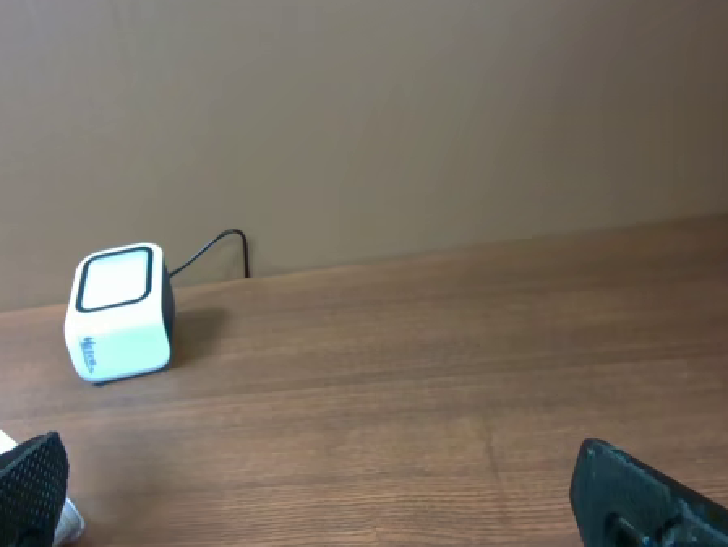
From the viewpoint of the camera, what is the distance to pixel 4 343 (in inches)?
22.28

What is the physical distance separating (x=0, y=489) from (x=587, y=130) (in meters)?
0.623

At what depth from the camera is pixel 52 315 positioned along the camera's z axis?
0.617 m

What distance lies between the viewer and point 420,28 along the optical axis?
532 millimetres

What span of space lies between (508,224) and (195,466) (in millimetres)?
441

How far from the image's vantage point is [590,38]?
546 millimetres

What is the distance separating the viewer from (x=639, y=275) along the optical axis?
0.532 meters

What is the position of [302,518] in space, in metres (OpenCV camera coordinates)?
(-0.037, 0.147, 0.314)

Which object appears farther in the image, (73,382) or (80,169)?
(80,169)

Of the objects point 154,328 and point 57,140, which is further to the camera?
point 57,140

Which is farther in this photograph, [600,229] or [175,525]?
[600,229]

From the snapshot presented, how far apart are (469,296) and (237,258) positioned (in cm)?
28.2

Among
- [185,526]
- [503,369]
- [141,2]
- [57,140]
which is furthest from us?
[57,140]

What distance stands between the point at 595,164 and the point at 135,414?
1.770 ft

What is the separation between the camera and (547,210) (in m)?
0.629

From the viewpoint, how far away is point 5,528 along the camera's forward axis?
0.073 metres

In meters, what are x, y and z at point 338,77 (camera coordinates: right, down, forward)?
(-0.028, -0.206, 0.549)

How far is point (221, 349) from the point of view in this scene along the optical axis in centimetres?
50.0

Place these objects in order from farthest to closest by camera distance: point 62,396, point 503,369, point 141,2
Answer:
point 141,2
point 62,396
point 503,369

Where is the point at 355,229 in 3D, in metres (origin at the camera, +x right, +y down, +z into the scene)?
(-0.011, -0.052, 0.627)

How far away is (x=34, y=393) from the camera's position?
0.466 meters

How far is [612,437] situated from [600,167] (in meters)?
0.358

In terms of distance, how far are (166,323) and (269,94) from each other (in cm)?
26.4
